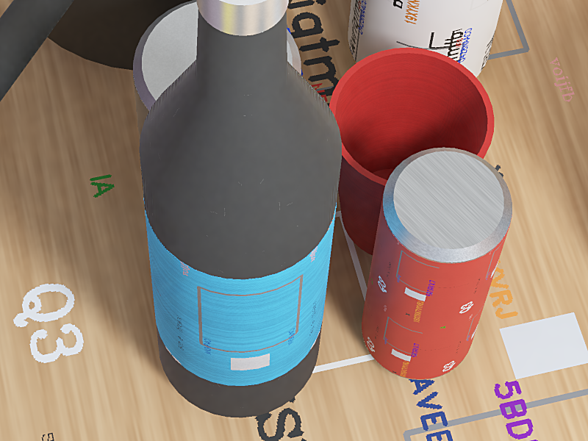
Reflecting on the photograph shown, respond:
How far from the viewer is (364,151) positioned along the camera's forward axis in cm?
81.9

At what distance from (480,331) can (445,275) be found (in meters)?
0.125

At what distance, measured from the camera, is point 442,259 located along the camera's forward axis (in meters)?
0.677

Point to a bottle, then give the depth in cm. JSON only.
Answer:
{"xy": [239, 214], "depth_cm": 61.0}

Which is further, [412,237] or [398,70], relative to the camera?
[398,70]

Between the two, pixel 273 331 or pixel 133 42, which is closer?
pixel 273 331

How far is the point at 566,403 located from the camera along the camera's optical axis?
31.14 inches

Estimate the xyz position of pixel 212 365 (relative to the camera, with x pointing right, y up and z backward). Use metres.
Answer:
(-0.035, -0.063, -0.730)

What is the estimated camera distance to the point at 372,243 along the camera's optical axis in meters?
0.808

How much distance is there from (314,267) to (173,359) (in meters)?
0.112

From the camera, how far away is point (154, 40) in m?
0.745

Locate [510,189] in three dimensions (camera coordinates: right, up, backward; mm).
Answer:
(108, 16, -842)

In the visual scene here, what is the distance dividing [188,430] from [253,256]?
0.565 feet

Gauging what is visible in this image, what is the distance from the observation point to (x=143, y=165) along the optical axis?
62.7 cm

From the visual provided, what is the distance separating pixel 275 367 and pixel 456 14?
0.190m

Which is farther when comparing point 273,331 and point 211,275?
point 273,331

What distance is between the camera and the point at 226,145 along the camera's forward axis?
591 mm

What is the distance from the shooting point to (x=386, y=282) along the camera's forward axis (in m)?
0.721
